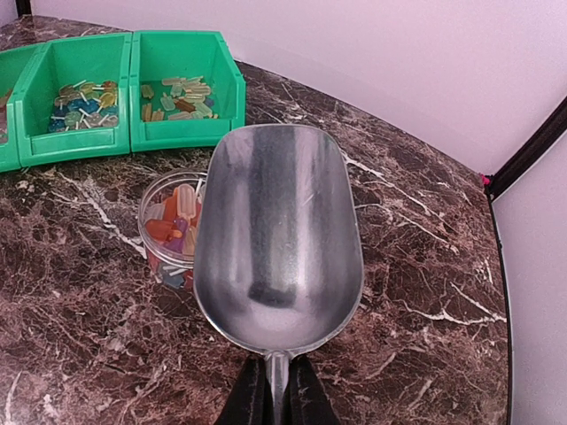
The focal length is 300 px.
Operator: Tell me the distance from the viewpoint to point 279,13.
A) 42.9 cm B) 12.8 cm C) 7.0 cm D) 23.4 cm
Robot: A) 42.9 cm
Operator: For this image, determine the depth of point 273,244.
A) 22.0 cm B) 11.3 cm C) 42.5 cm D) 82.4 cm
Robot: B) 11.3 cm
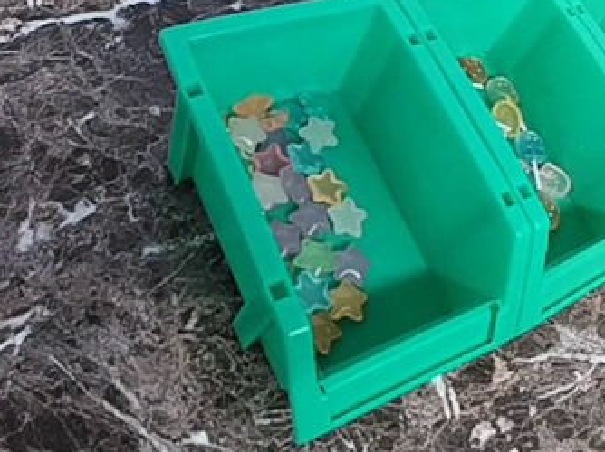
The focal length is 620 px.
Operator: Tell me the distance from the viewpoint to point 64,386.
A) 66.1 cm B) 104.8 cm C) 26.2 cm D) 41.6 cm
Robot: C) 26.2 cm
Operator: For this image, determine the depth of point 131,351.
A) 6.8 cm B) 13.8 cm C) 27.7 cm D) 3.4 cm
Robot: C) 27.7 cm
